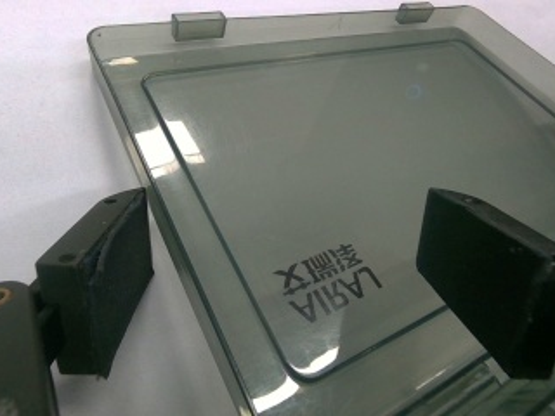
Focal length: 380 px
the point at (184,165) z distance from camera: 107 mm
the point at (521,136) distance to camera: 194 mm
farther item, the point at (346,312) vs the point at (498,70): the point at (498,70)
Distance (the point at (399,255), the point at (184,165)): 72 mm
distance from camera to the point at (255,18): 168 mm
